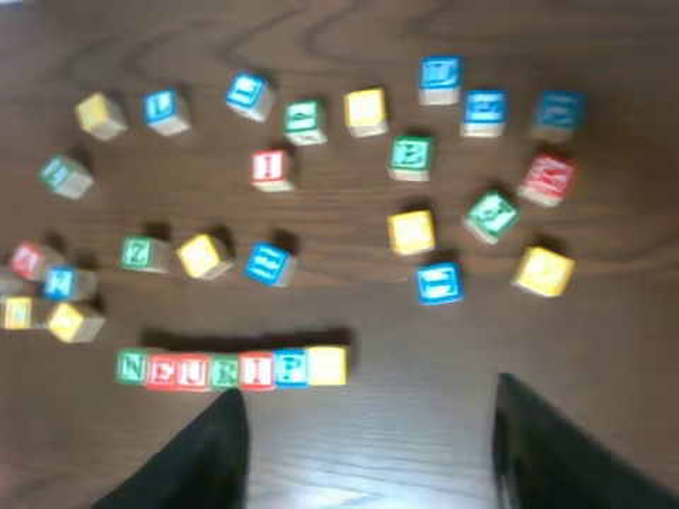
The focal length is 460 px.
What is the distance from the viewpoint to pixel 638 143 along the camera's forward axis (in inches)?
14.73

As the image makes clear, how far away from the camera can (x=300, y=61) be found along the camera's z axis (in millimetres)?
460

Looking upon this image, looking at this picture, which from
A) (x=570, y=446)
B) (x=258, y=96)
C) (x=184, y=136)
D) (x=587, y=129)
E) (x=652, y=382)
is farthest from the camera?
(x=184, y=136)

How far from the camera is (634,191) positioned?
1.215 ft

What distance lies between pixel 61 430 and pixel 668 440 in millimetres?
546

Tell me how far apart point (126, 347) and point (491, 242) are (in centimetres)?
36.3

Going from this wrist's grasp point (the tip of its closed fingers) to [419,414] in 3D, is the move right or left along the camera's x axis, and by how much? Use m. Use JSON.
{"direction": "right", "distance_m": 0.064}

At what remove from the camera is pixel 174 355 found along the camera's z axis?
0.42m

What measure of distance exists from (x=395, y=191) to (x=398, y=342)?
0.14 metres

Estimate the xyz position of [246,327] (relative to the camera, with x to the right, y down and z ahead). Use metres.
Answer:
(-0.086, 0.068, 0.434)

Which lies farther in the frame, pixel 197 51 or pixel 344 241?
pixel 197 51

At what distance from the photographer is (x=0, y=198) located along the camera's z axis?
20.70 inches

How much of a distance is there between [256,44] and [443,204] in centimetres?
25.7

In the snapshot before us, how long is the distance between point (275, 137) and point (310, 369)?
0.23 meters

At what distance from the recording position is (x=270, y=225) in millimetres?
443

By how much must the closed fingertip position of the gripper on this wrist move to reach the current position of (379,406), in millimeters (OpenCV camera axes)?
(32, 97, 301)

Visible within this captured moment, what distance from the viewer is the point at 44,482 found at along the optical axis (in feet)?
1.52

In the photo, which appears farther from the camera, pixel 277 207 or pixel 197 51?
pixel 197 51

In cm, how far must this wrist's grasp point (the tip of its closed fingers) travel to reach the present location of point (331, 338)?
32.2

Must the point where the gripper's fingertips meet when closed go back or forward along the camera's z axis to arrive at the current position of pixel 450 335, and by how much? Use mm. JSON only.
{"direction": "forward", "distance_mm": 295}

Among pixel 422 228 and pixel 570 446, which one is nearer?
pixel 570 446

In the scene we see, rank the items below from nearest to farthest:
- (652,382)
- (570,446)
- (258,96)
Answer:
(570,446) < (652,382) < (258,96)

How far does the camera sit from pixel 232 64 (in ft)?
1.57

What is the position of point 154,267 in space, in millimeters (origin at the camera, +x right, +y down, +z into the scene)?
(-175, 13, 443)

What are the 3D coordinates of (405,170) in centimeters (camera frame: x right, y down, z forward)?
(5.6, -7.2, 39.0)

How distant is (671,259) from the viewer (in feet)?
1.17
